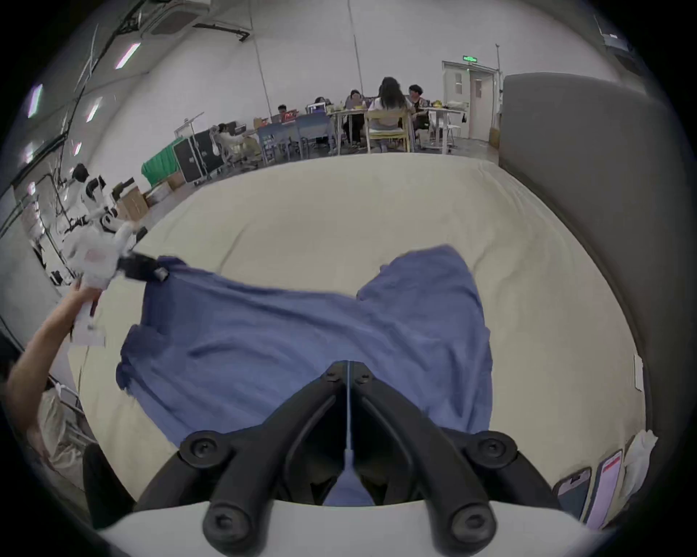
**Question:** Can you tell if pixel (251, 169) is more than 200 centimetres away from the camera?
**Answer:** Yes.

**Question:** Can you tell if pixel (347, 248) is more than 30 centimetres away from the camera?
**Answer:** Yes.

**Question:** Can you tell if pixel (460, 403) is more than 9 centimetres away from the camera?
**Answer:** Yes.

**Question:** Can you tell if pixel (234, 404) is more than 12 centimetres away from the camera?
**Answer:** Yes.

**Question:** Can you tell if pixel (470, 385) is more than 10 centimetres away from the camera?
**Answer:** Yes.

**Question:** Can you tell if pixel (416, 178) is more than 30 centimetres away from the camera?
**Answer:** Yes.

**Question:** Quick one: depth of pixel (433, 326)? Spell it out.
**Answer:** Twenty-seven centimetres.

